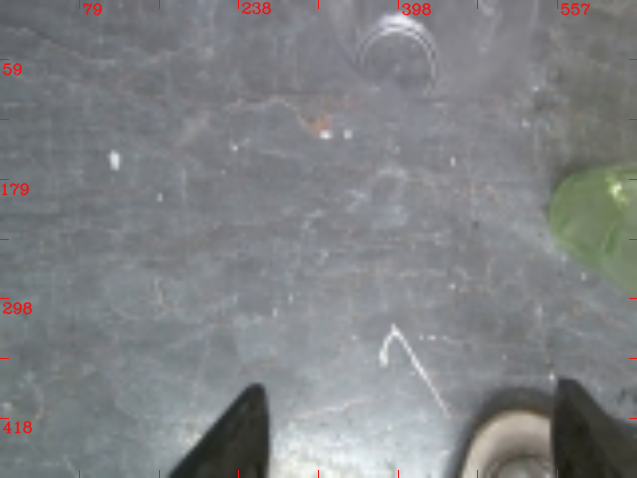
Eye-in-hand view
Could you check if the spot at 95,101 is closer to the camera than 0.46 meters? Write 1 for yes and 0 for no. 1
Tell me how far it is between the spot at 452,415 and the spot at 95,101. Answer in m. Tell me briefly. Straight line: 0.296 meters.
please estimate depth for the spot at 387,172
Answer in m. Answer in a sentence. The camera is 0.293 meters from the spot at 387,172.
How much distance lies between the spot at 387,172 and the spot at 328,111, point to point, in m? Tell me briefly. Approximately 0.054 meters.
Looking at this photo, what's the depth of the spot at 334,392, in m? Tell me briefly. Approximately 0.313 meters.
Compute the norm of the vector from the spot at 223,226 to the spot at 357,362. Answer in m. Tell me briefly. Best guess: 0.120 meters.
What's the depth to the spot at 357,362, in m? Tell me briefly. 0.310 meters, roughly.
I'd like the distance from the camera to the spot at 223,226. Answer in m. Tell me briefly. 0.306 meters.
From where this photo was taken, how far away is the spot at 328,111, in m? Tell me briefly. 0.291 meters.
